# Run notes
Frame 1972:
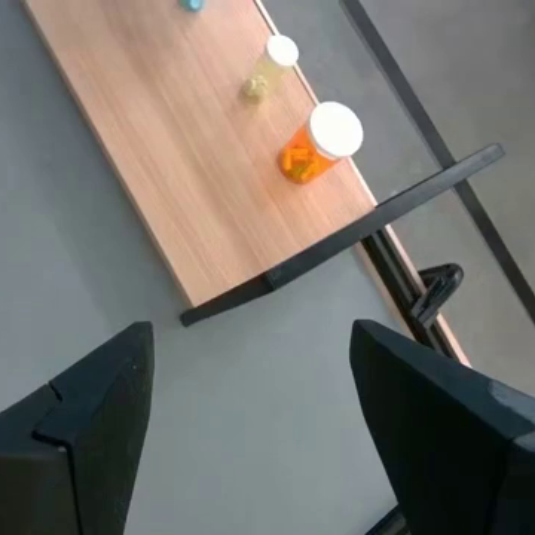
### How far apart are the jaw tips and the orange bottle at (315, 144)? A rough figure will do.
281 millimetres

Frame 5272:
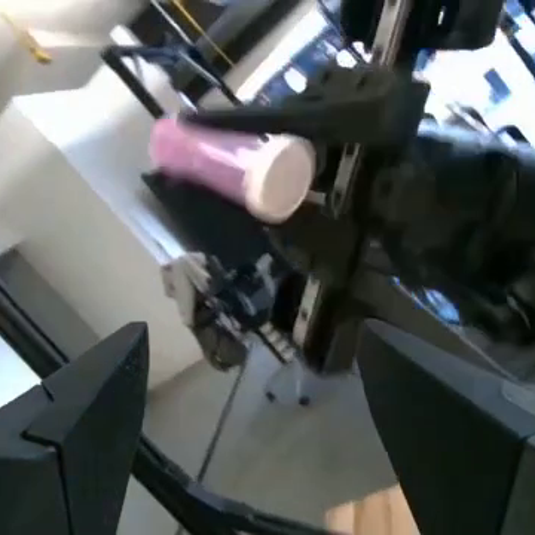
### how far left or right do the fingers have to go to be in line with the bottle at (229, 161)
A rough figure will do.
Left: 6 millimetres

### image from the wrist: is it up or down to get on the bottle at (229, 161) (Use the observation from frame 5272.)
Up

